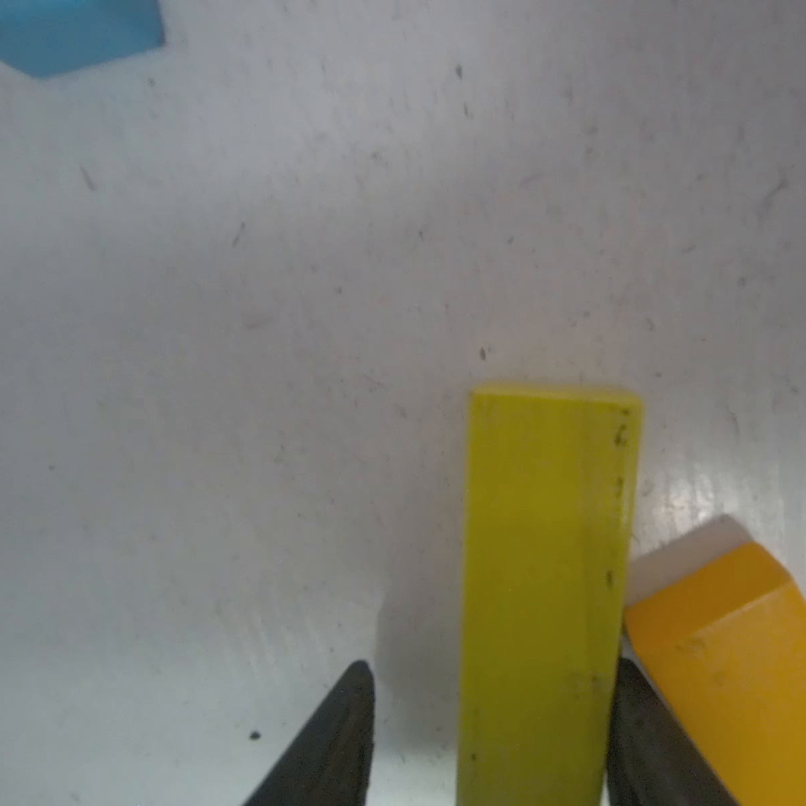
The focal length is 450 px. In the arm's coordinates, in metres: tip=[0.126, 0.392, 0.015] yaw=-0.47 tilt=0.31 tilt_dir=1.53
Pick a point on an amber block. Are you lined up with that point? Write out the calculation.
Amber block: at (751, 663)
Going straight down, the gripper lands at: (483, 678)
Error right in the picture ≈ 0.046 m
Error up in the picture ≈ 0.016 m
Picture right, in the arm's axes = (cos(yaw), sin(yaw)) = (cos(-0.47), sin(-0.47)) = (0.892, -0.453)
Picture up, in the arm's axes = (-sin(yaw), cos(yaw)) = (0.453, 0.892)
Move = error right × picture right + error up × picture up = 0.046 × (0.892, -0.453) + 0.016 × (0.453, 0.892) = (0.048, -0.007) m
New position = tip + move = (0.126, 0.392) + (0.048, -0.007) = (0.174, 0.385) m
Length of the move = √(0.048² + (-0.007)²) = 0.049 m
Lined up (within 0.02 m)? 0.049 ≥ 0.02, so no
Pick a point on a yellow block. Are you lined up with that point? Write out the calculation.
Yellow block: at (546, 557)
Going straight down, the gripper lands at: (483, 678)
Error right in the picture ≈ 0.011 m
Error up in the picture ≈ 0.034 m
Picture right, in the arm's axes = (cos(yaw), sin(yaw)) = (cos(-0.47), sin(-0.47)) = (0.892, -0.453)
Picture up, in the arm's axes = (-sin(yaw), cos(yaw)) = (0.453, 0.892)
Move = error right × picture right + error up × picture up = 0.011 × (0.892, -0.453) + 0.034 × (0.453, 0.892) = (0.025, 0.025) m
New position = tip + move = (0.126, 0.392) + (0.025, 0.025) = (0.151, 0.417) m
Length of the move = √(0.025² + 0.025²) = 0.035 m
Lined up (within 0.02 m)? 0.035 ≥ 0.02, so no
